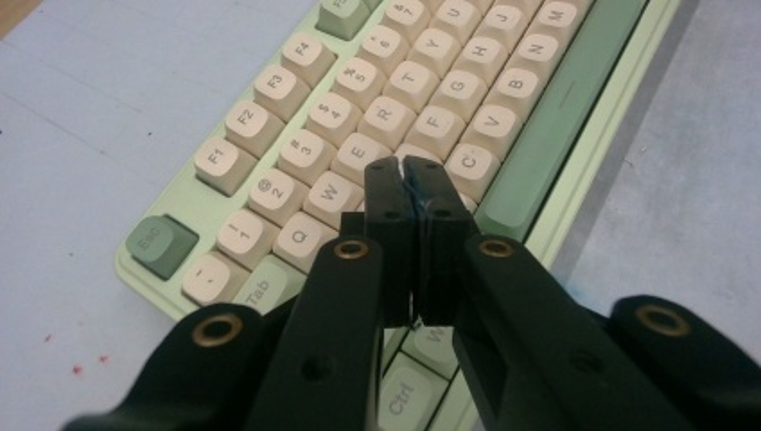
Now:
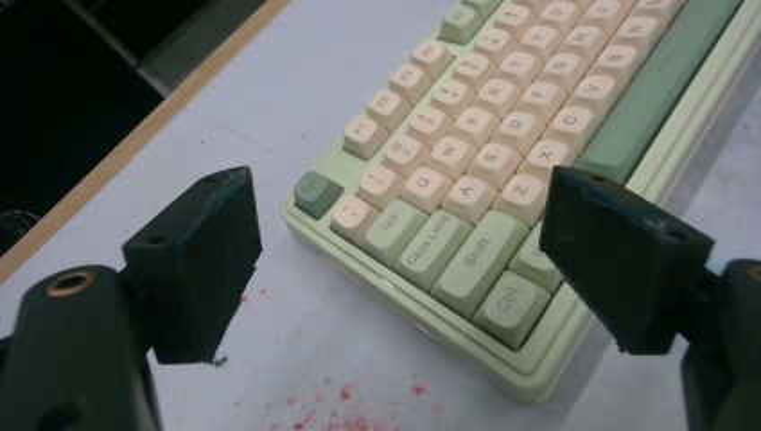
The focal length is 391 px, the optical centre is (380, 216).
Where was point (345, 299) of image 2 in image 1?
hidden
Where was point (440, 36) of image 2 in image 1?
[318, 25]
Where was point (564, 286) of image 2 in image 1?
[461, 372]
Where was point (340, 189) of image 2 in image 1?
[194, 236]
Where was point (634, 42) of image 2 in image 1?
[535, 66]
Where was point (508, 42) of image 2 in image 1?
[400, 47]
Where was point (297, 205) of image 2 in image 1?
[135, 259]
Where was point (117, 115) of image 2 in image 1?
out of view
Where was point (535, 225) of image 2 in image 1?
hidden
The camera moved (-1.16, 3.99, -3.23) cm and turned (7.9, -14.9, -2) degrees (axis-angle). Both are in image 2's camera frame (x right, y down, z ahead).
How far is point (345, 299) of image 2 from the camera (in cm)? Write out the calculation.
Same point in image 1: hidden, so can't triangulate
Depth by eye ≈ 18.9 cm
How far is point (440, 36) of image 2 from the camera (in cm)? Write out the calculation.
Same point in image 1: (318, 25)
Lens distortion: small
Corrected for the turn = (318, 25) rotated by (-7.9, 14.9, 2) degrees = (426, 89)
Parallax in y = 89 - 36 = 53 px
Pixels from centre = 89 - 216 = -127 px
Depth = (focal length * move down - pixels from centre * move ahead) / parallax = (391 * 3.99 - (-127) * (-3.23)) / 53 = (1560.09 - 410.21) / 53 = 1149.88 / 53 = 21.7 cm
